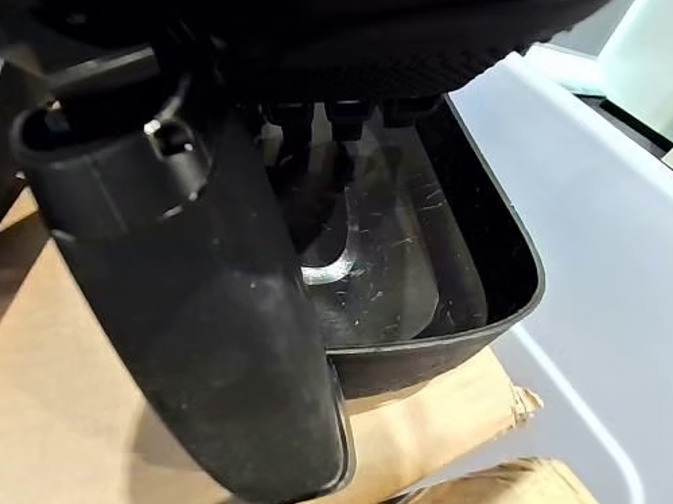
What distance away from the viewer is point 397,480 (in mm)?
110

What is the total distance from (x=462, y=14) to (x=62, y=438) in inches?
4.83

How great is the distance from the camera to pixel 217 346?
0.062 metres

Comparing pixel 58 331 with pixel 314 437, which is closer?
pixel 314 437

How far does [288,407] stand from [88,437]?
2.49 inches

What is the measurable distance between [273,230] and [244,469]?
0.167ft

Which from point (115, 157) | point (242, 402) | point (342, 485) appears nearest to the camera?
point (115, 157)

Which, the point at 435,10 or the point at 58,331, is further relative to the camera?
the point at 58,331

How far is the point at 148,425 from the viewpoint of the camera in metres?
0.105

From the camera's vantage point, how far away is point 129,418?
0.343ft

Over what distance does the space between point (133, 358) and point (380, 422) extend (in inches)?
3.15

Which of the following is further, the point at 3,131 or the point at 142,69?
the point at 3,131

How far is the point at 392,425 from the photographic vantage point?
0.390ft

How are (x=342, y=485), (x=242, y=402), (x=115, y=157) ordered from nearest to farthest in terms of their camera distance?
(x=115, y=157), (x=242, y=402), (x=342, y=485)

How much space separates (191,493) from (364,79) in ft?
0.336

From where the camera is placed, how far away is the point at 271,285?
6.4 centimetres

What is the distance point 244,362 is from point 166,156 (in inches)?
1.37

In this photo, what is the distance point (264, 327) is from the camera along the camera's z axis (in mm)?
64

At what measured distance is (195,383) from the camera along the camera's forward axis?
65mm

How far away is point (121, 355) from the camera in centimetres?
6.0

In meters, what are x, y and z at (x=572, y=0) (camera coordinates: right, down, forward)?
(0.029, -0.031, 0.051)

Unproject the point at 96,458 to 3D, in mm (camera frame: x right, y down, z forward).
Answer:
(-60, 51, 97)

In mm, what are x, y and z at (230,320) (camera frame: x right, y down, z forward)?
(-16, 10, 61)
